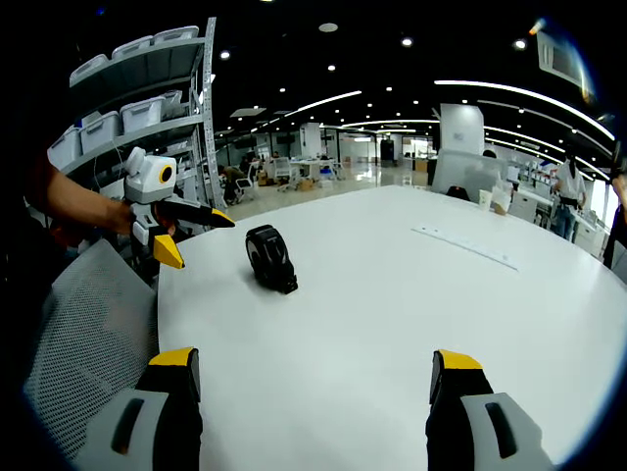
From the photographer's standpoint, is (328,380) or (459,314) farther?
(459,314)

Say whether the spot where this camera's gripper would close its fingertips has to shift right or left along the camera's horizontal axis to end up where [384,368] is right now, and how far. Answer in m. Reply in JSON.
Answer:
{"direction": "right", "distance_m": 0.065}

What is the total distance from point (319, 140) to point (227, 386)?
593.2cm

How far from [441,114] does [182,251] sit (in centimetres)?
615.0

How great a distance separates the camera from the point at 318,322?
0.805 feet

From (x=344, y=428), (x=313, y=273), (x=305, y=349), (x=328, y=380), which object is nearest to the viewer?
(x=344, y=428)

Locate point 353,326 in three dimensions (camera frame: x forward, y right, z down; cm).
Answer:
(23.5, 4.4, 9.1)

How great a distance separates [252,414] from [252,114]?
6140 mm

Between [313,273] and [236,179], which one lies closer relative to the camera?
[313,273]

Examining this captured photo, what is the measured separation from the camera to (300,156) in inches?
210.73

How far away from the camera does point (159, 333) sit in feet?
0.727

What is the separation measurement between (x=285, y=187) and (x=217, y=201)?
153.87 inches

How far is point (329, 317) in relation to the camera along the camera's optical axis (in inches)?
9.91

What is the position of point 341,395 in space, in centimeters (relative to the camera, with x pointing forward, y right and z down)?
(15.6, 2.3, 13.3)

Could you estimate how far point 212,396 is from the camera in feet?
0.490

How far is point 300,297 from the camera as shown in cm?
29.0

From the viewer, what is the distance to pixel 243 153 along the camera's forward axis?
514.7 cm

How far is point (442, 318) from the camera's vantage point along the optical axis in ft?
0.734

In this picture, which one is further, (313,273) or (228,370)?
(313,273)

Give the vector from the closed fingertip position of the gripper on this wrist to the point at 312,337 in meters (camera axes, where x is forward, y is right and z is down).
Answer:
(0.100, -0.009, 0.038)

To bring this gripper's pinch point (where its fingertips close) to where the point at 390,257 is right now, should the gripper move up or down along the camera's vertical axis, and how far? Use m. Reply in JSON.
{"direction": "up", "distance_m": 0.049}

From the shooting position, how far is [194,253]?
1.498 feet

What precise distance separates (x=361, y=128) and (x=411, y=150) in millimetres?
1538

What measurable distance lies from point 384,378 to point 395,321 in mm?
83

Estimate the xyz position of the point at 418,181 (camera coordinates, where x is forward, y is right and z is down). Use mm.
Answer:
(4788, 2709, -1836)

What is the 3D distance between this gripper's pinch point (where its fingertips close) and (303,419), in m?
0.085

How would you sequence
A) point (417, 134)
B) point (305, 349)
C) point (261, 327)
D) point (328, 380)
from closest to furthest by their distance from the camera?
point (328, 380) < point (305, 349) < point (261, 327) < point (417, 134)
